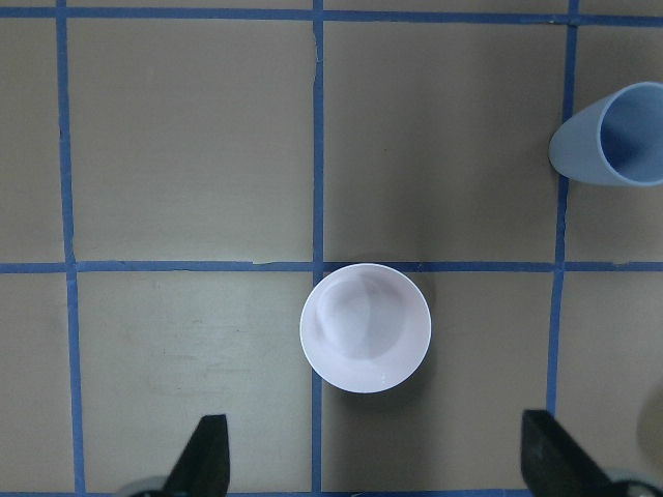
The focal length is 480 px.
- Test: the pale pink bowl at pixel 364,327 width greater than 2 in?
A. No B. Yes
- B
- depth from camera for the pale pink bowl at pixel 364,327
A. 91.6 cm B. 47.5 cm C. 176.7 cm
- B
